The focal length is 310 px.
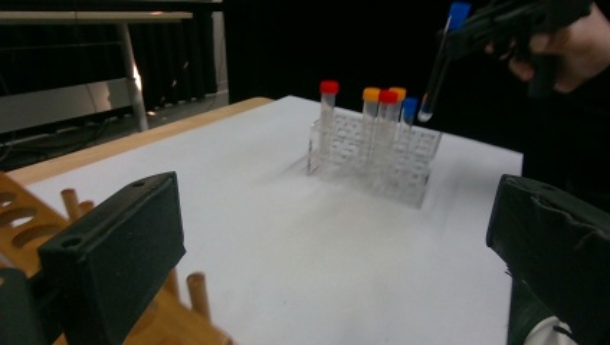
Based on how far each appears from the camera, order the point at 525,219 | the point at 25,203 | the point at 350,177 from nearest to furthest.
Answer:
the point at 525,219, the point at 25,203, the point at 350,177

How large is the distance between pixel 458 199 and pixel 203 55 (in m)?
2.55

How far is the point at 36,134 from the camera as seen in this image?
1.85 metres

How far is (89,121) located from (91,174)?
6.677 feet

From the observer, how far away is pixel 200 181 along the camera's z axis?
1.322ft

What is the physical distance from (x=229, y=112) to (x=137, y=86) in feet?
4.20

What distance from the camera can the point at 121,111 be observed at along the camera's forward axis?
2170 millimetres

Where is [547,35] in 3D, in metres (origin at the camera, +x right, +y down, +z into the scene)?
(0.225, -0.128, 0.288)

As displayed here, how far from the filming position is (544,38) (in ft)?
0.95

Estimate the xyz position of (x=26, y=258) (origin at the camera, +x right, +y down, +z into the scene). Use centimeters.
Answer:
(-14.7, 4.5, 16.4)

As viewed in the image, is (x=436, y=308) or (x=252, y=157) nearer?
(x=436, y=308)

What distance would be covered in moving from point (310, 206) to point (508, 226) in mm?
294

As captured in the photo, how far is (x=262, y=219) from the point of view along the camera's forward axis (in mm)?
342

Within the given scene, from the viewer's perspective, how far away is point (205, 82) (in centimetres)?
263.1

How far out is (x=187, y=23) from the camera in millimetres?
2304

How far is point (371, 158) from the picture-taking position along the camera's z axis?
0.38m

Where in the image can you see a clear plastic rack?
[373,163]

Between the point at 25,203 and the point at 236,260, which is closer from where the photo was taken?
the point at 25,203
